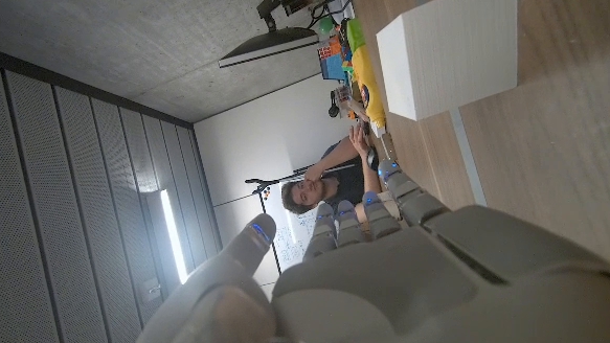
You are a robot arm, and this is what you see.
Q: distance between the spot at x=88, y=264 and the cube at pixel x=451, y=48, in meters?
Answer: ~1.756 meters
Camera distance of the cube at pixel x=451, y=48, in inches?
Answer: Somewhere near 6.3 inches.
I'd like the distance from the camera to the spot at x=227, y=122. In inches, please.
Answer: Its depth is about 98.8 inches.
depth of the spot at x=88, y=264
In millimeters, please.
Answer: Depth: 1209 millimeters.
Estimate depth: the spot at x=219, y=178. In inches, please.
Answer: Somewhere near 98.6 inches.
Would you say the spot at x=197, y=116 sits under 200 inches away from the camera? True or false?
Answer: true
